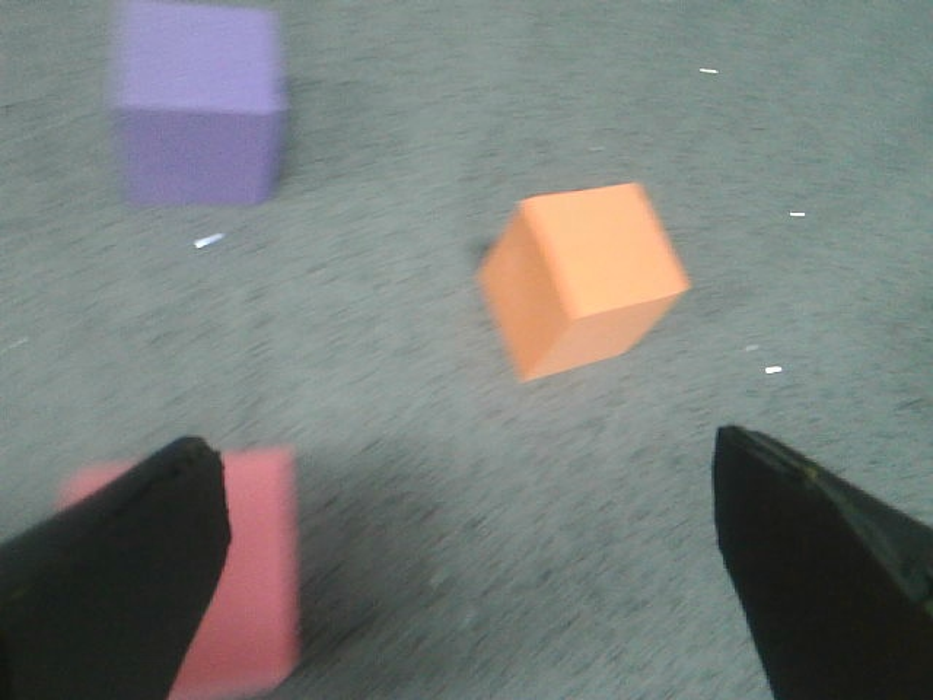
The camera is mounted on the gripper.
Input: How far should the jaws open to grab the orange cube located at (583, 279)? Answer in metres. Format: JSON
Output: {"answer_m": 0.087}
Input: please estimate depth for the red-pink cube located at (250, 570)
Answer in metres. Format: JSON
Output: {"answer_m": 0.202}
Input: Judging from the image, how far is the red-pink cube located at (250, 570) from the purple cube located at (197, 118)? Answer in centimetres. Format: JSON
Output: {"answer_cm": 17.6}
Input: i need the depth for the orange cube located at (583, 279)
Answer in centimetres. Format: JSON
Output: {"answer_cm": 29.2}
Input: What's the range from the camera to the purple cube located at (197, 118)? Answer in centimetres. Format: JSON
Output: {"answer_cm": 28.4}
